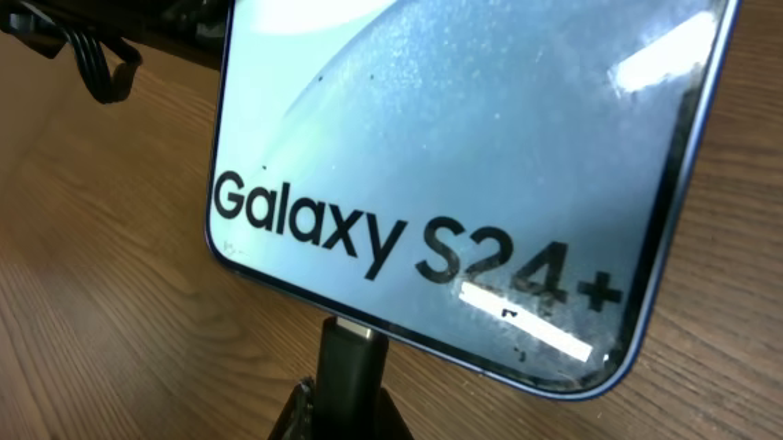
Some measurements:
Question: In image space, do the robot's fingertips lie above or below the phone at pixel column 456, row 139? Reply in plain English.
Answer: In the picture, the robot's fingertips are below the phone at pixel column 456, row 139.

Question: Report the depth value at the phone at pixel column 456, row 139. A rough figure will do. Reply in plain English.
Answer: That's 6 centimetres.

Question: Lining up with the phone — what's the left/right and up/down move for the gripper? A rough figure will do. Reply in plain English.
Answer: Approximately 1 centimetre right and 6 centimetres up.

